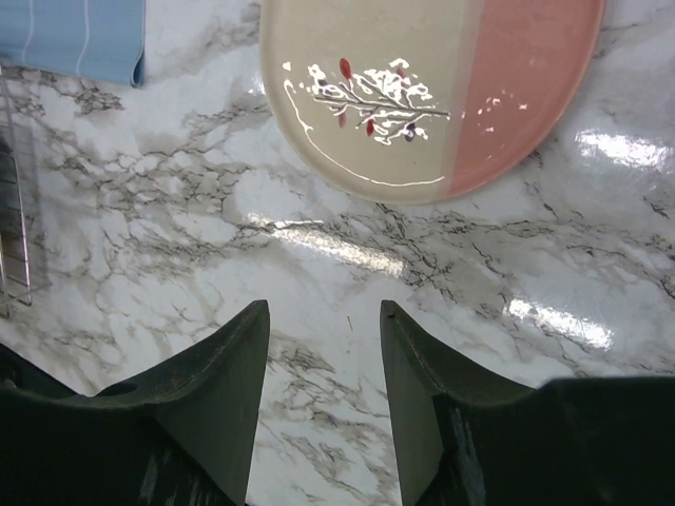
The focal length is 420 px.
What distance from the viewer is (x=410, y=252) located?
29.4 cm

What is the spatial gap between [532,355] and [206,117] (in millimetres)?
309

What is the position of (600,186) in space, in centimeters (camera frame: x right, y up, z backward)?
(14.9, 4.0, -23.5)

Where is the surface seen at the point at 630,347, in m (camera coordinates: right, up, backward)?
(0.175, -0.056, -0.248)

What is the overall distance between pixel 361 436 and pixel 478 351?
0.442 feet

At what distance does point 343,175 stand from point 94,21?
0.286 metres

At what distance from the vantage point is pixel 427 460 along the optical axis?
70 mm

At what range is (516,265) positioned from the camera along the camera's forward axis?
0.266 m

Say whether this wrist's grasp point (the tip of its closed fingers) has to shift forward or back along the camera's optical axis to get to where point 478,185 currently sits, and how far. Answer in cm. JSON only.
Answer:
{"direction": "forward", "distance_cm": 10.4}

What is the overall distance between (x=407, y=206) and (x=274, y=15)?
163 mm

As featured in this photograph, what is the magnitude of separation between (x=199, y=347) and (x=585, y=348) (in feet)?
0.817

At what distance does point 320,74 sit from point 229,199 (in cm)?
13.2

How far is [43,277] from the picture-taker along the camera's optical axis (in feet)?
1.681

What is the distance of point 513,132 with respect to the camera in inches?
9.46

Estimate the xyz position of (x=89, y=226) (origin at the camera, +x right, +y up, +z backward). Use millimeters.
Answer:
(-274, 32, -448)

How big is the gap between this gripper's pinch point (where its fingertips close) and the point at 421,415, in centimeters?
7.8

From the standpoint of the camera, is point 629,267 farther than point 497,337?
No

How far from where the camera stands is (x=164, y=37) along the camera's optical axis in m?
0.344

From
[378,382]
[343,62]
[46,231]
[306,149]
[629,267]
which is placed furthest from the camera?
[46,231]

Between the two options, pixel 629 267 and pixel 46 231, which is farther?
pixel 46 231

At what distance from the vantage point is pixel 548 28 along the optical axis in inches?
8.70

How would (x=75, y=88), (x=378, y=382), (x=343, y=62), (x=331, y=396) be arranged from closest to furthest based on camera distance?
(x=343, y=62) < (x=378, y=382) < (x=331, y=396) < (x=75, y=88)

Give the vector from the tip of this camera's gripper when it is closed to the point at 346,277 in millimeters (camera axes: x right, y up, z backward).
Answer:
(11, 2, -174)

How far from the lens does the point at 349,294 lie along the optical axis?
325mm

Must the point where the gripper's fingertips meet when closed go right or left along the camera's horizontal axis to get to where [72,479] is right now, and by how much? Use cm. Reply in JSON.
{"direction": "left", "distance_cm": 2.5}

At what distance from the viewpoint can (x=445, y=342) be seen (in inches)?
11.78

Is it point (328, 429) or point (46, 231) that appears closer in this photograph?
point (328, 429)
